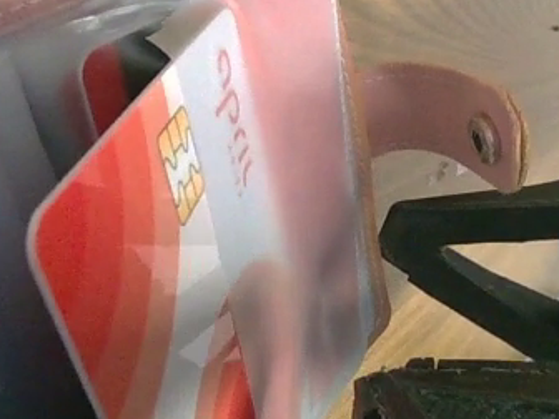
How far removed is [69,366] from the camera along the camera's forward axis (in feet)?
0.26

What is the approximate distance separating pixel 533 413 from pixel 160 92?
73mm

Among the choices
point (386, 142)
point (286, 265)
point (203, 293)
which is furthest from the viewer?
point (386, 142)

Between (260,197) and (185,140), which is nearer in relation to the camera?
(185,140)

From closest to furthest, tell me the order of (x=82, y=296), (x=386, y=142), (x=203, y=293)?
1. (x=82, y=296)
2. (x=203, y=293)
3. (x=386, y=142)

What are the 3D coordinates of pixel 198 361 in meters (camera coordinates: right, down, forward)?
(-0.010, 0.019, 0.083)

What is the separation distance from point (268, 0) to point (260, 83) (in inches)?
0.55

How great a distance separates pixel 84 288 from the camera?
0.206ft

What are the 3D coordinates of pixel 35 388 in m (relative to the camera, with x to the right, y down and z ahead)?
(-0.028, 0.020, 0.075)

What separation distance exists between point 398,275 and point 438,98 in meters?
0.07

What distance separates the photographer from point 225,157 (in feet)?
0.28

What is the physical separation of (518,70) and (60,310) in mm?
252

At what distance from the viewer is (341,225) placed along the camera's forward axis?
0.13 metres

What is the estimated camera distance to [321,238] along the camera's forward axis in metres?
0.12

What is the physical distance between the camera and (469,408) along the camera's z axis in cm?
10.2

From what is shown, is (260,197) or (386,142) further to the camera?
(386,142)

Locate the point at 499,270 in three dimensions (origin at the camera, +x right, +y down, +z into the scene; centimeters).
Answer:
(9.7, 2.6, 29.0)

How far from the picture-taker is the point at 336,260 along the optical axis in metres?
0.13

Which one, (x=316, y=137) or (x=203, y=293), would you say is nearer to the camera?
(x=203, y=293)

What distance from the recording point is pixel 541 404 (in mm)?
99

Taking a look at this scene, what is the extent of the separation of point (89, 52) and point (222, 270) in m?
0.03

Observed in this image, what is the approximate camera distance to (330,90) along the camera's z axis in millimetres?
120
